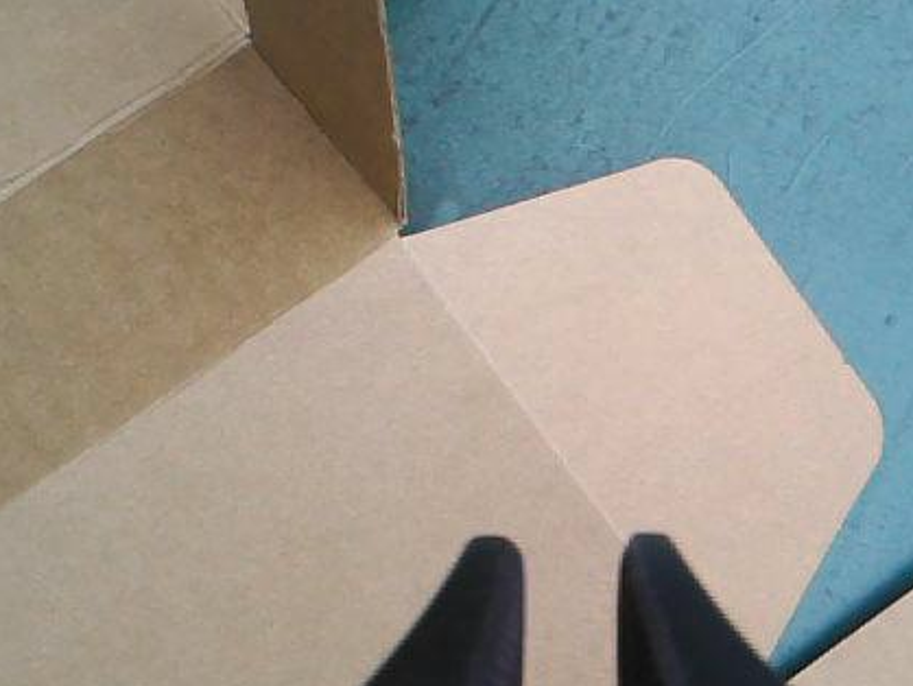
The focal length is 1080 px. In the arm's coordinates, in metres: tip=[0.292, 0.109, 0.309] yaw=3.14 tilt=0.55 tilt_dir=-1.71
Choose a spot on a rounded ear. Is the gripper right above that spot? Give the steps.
Rounded ear: pixel (706, 339)
Going straight down, the gripper lands at: (489, 553)
Offset right in the image ≈ 0.071 m
Offset up in the image ≈ 0.071 m
Image right, in the arm's axes = (cos(yaw), sin(yaw)) = (cos(3.14), sin(3.14)) = (-1.000, 0.002)
Image up, in the arm's axes = (-sin(yaw), cos(yaw)) = (-0.002, -1.000)
Move = offset right × image right + offset up × image up = 0.071 × (-1.000, 0.002) + 0.071 × (-0.002, -1.000) = (-0.071, -0.071) m
Goal = tip + move = (0.292, 0.109) + (-0.071, -0.071) = (0.221, 0.038) m
Distance to move = √((-0.071)² + (-0.071)²) = 0.100 m
Lined up (within 0.02 m)? 0.100 ≥ 0.02, so no
